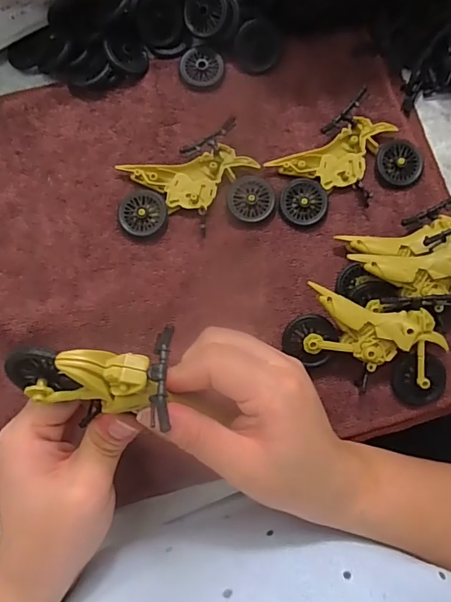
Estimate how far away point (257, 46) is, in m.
0.367
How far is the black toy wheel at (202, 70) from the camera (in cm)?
37.7
